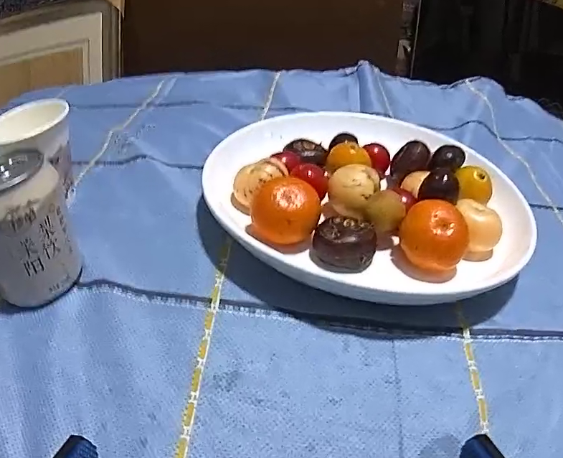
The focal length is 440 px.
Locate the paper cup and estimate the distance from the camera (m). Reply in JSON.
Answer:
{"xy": [29, 131], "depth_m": 0.307}

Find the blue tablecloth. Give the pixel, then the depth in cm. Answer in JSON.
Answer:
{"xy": [320, 419], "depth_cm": 20.4}

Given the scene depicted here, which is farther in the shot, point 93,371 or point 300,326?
point 300,326

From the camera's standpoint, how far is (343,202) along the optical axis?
309mm

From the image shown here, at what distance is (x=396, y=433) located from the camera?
0.649 feet

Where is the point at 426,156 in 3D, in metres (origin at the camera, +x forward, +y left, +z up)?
(0.351, -0.119, 0.064)

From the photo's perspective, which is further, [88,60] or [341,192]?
[88,60]

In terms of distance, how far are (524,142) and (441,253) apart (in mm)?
360

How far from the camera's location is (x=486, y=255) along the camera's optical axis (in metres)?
0.299

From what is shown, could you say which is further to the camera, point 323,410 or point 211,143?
point 211,143

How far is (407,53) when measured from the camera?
1282 mm

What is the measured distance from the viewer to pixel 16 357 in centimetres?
22.1

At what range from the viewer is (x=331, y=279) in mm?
233

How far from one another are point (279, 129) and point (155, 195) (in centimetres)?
13.2

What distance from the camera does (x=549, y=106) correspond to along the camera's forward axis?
124.4 cm

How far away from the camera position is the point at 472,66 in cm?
121.0

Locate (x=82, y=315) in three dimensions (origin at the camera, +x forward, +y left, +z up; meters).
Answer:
(0.251, 0.124, -0.050)

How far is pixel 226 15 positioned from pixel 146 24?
23.9 centimetres

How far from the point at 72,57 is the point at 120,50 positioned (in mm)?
147

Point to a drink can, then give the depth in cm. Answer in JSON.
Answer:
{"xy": [24, 230], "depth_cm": 22.3}
